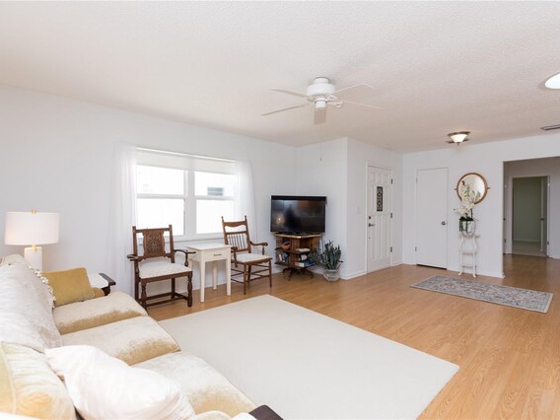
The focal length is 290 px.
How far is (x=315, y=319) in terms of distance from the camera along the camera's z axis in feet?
10.4

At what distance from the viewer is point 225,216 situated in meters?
4.81

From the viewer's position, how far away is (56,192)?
3.32 m

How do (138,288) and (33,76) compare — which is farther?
(138,288)

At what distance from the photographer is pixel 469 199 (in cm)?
516

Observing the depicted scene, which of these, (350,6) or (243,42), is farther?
(243,42)

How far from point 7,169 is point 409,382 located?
415 cm

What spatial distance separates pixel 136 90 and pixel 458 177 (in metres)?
5.45

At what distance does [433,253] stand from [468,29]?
477 centimetres

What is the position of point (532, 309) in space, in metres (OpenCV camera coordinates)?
(2.97, 1.16, 3.26)

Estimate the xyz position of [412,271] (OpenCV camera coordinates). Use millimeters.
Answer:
(2540, 1177, 5407)

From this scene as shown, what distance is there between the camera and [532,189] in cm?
801

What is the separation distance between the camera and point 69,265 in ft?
11.1

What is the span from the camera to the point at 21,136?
3122 millimetres

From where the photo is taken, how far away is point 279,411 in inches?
69.3

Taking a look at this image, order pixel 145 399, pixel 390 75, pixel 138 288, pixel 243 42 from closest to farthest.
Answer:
pixel 145 399 → pixel 243 42 → pixel 390 75 → pixel 138 288

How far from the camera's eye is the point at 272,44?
6.85 ft

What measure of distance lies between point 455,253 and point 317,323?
3.80 metres

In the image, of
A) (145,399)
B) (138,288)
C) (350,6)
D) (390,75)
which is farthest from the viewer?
(138,288)

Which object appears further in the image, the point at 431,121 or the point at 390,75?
the point at 431,121

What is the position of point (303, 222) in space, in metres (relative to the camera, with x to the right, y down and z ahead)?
(0.41, 0.21, 4.94)

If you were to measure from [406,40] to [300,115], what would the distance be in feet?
5.95

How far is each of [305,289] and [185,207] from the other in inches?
85.3
